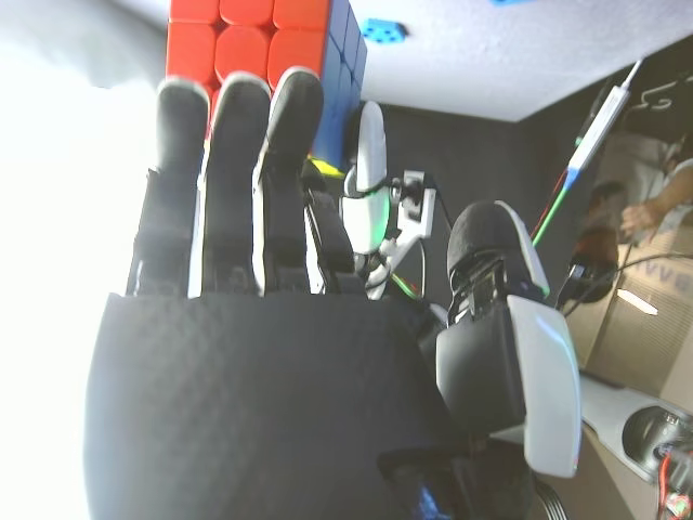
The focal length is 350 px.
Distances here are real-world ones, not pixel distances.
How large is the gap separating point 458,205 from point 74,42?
0.781 meters

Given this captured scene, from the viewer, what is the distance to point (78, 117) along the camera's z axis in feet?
1.100

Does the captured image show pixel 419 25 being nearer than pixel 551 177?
Yes

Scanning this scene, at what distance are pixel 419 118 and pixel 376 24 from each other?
477 mm

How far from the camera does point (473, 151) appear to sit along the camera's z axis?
816 millimetres

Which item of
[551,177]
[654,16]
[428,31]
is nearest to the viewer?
[654,16]

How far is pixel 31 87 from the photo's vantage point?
0.944ft

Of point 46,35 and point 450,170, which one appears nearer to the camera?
point 46,35

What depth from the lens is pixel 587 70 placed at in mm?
405

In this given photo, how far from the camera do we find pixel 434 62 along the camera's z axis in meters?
0.463

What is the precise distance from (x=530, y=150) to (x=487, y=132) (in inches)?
4.37

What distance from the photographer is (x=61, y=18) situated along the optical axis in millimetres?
297

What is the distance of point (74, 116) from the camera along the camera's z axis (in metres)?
0.331

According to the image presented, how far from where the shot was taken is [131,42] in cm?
37.5

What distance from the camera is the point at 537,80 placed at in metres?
0.472

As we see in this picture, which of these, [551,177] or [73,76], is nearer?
[73,76]

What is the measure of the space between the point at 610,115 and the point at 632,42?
0.070m

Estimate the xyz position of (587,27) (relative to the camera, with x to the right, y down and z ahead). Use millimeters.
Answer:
(226, -238, 305)

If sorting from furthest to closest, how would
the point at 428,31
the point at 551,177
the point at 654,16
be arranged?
the point at 551,177 > the point at 428,31 > the point at 654,16

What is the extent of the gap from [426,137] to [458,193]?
159 millimetres

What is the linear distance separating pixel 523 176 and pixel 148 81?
0.792 metres

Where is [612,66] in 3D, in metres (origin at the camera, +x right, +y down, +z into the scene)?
(0.307, -0.247, 0.377)

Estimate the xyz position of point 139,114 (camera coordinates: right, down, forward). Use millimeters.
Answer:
(-253, -200, 405)
